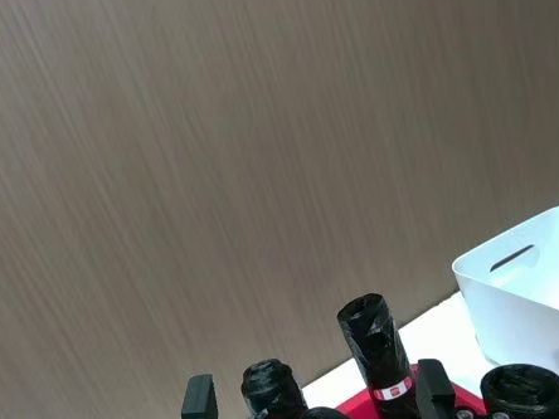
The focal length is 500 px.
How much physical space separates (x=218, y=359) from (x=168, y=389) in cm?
6.3

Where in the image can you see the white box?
(521, 290)

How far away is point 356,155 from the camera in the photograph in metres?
0.608

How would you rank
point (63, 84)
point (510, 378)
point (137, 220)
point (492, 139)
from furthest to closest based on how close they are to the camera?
point (492, 139)
point (137, 220)
point (63, 84)
point (510, 378)

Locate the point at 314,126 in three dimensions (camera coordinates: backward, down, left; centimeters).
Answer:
(-58.1, -9.7, -4.1)

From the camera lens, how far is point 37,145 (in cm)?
46.7

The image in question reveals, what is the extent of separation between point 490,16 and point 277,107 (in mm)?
340

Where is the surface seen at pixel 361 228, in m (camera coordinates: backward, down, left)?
(-0.623, 0.024, -0.104)

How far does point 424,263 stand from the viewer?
67.2cm

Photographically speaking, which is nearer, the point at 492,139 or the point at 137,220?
the point at 137,220

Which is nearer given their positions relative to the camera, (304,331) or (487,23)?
(304,331)

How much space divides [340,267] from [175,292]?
205 millimetres

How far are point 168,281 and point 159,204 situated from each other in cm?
8.2

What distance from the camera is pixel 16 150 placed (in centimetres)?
46.1

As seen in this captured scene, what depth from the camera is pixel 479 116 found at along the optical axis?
26.69 inches

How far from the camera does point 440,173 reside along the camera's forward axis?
0.663 metres

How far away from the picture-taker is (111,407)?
0.517 meters

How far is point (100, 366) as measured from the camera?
1.670ft
